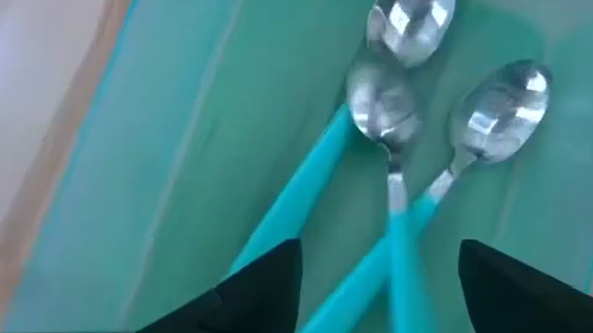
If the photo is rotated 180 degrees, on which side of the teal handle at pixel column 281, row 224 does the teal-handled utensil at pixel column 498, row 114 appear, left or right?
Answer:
left
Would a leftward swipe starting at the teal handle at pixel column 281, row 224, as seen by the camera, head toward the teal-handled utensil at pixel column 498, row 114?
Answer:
no
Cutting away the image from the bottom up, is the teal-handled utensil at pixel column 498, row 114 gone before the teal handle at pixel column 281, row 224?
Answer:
no
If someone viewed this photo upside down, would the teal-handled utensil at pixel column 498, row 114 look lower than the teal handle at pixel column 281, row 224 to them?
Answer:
yes
